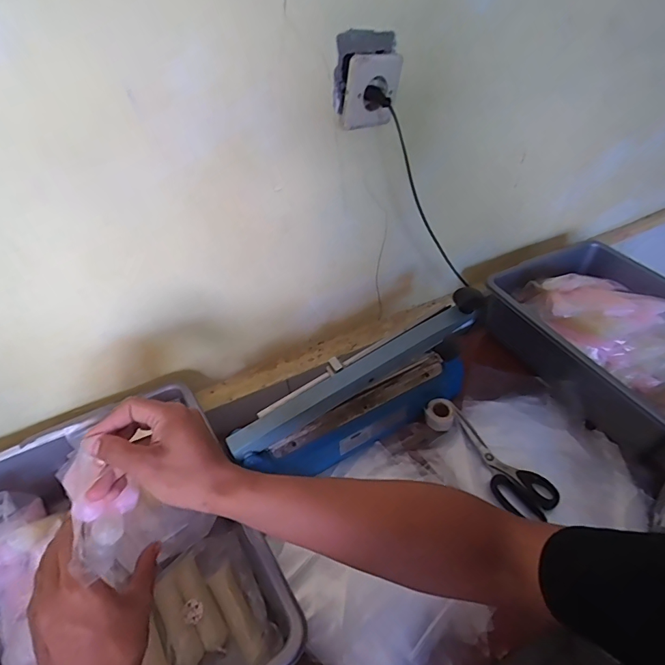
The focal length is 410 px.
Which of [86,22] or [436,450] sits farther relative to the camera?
[436,450]

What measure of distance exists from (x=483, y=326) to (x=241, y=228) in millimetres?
511

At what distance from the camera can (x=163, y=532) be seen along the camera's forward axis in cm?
48.2

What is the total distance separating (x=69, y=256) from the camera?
46.7cm

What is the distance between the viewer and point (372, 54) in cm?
47.6

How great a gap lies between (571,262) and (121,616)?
937 mm

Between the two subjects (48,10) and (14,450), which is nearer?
(48,10)

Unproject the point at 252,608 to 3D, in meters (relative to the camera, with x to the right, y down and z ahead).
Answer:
(-0.092, 0.321, 0.481)

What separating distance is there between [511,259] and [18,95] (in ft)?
2.962

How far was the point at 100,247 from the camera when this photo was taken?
0.475 m

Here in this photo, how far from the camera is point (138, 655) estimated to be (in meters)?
0.330

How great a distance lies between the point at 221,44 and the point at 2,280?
342 mm

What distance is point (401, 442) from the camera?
0.658m

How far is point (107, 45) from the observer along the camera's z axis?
1.238ft

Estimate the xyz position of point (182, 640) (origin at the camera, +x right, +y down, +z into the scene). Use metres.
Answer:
(-0.164, 0.337, 0.455)

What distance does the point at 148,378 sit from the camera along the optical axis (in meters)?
0.619

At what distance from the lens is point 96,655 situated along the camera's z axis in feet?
1.032

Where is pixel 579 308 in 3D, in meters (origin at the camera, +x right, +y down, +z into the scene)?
(0.392, -0.037, 0.657)

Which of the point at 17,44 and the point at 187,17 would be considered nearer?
the point at 17,44

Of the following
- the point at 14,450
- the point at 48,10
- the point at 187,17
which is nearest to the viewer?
the point at 48,10

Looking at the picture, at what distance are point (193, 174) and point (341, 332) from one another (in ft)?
1.222

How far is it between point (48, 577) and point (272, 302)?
42.4 centimetres

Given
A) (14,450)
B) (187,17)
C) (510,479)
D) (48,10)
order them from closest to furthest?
(48,10), (187,17), (14,450), (510,479)
